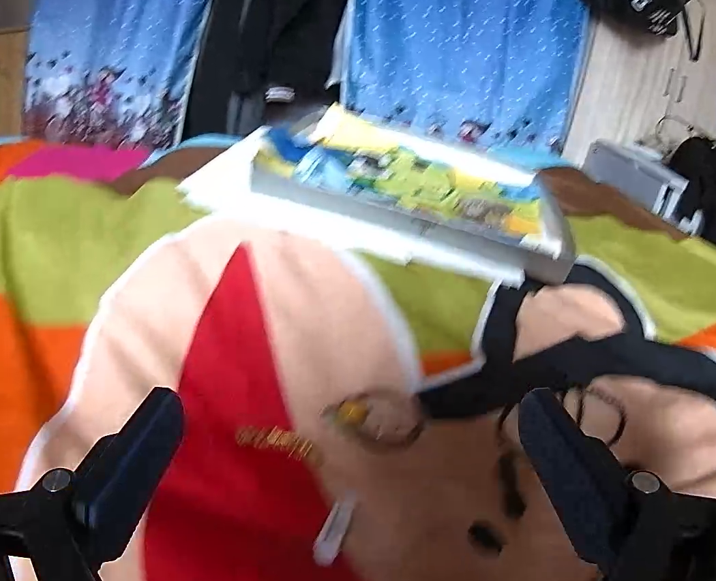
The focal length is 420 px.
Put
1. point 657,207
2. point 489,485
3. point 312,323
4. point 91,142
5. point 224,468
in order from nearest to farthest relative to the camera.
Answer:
point 224,468
point 489,485
point 312,323
point 657,207
point 91,142

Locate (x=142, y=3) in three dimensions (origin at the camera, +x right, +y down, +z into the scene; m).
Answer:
(-0.577, -0.767, 0.818)

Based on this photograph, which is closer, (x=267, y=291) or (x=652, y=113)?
(x=267, y=291)

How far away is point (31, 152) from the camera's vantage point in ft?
1.570

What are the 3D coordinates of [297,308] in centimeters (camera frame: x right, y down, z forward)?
(-5.1, 1.5, 34.9)

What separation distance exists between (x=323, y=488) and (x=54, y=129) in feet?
4.333

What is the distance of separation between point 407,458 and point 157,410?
22.9cm

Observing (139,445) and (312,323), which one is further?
(312,323)

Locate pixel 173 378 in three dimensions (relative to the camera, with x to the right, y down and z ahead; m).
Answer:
(-0.140, 0.068, 0.292)

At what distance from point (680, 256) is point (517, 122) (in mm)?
628

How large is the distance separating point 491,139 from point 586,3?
0.550 meters

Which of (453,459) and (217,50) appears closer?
(453,459)

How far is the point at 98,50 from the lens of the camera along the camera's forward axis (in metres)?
0.878

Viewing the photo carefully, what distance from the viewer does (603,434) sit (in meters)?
0.310

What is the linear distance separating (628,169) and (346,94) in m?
0.788

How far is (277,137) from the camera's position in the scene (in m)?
0.462

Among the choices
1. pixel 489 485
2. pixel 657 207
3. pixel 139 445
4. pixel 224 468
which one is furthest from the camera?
pixel 657 207

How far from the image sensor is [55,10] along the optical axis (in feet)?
2.558

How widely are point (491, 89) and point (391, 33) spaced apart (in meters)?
0.305

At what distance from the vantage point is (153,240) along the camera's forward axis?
13.50 inches

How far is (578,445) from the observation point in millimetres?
80

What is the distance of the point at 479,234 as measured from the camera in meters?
0.387

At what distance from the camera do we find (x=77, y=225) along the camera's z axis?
1.142 feet
